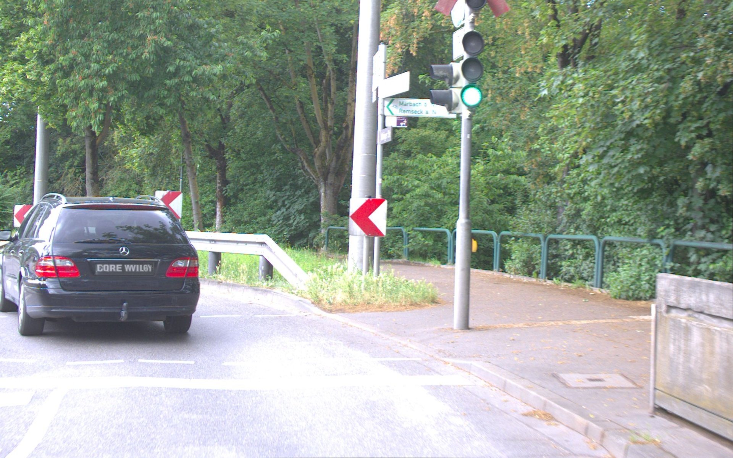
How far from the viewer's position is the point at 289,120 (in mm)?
40608

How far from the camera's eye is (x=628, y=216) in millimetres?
20295

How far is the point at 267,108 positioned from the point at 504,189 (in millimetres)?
12056

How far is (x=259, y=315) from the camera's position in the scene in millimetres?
16017

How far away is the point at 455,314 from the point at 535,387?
5.73 metres

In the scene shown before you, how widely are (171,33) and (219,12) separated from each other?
171 inches

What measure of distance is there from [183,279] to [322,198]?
97.6ft

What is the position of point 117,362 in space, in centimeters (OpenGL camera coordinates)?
(-223, -125, -1186)

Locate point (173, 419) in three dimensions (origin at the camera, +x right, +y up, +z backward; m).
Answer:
(-1.32, -1.34, -9.06)

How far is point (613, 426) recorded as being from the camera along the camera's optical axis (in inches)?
327

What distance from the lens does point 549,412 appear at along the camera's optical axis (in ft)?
30.5

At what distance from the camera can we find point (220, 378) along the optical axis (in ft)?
36.5

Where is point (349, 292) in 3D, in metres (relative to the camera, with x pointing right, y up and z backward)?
(-0.18, -0.87, -16.72)

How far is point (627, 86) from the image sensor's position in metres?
17.9

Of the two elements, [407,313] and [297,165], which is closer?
[407,313]

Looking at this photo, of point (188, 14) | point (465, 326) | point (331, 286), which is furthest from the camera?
point (188, 14)

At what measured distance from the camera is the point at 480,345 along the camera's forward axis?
42.7 ft

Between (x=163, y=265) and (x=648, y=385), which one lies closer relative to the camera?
(x=648, y=385)

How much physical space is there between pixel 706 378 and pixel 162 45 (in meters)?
21.4

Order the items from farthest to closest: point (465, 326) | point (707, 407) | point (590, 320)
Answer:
point (590, 320), point (465, 326), point (707, 407)

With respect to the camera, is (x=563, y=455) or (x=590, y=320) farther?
(x=590, y=320)

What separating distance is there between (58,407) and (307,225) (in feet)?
111

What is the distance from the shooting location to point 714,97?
649 inches
